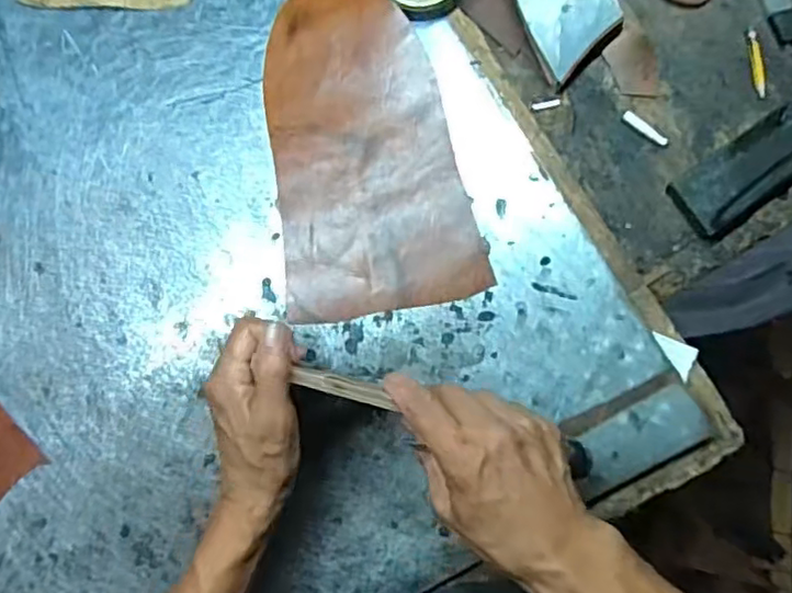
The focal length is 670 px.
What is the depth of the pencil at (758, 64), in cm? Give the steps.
Edge pixels: (752, 28), (762, 99)
Actual size parallel to the image plane: about 6.1 cm
Apparent size = sqrt((762 - 752)^2 + (99 - 28)^2) = 72 px
Depth = focal length * actual size / apparent size = 670 * 6.1 / 72 = 56.8 cm
